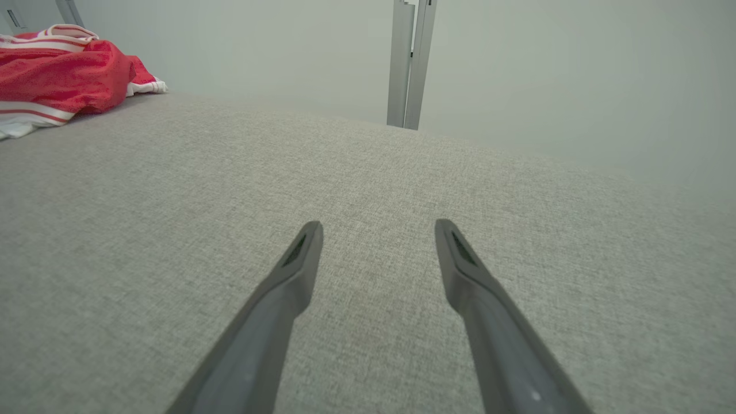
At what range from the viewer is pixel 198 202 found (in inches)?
6.84

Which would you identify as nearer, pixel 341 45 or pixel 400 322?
pixel 400 322

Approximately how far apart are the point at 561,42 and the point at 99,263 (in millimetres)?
615

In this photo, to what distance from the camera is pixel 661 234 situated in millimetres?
165

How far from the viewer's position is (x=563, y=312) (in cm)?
12.0

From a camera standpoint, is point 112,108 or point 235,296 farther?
point 112,108

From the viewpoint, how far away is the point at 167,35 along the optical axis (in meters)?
0.718

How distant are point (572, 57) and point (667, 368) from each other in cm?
51.0

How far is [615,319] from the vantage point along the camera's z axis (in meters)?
0.118

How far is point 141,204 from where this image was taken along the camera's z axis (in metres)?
0.171

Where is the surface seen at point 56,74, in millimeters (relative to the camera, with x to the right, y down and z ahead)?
(-311, -132, 265)

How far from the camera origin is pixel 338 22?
0.553 meters

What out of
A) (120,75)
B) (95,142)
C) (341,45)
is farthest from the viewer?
(341,45)

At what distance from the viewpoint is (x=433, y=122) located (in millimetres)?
595

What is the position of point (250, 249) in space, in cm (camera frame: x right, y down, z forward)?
(-6.0, 2.2, 14.5)

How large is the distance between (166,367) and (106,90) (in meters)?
0.351

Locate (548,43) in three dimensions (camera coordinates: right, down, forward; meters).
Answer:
(0.295, -0.265, 0.450)

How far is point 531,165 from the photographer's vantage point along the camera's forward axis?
237 millimetres

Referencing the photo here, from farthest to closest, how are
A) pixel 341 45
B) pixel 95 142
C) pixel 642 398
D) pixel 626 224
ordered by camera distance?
pixel 341 45 → pixel 95 142 → pixel 626 224 → pixel 642 398

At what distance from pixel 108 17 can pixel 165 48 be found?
0.223 metres

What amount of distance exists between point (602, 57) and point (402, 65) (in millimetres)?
329

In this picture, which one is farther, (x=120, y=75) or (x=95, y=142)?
(x=120, y=75)

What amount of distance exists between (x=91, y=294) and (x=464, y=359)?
16.3 centimetres
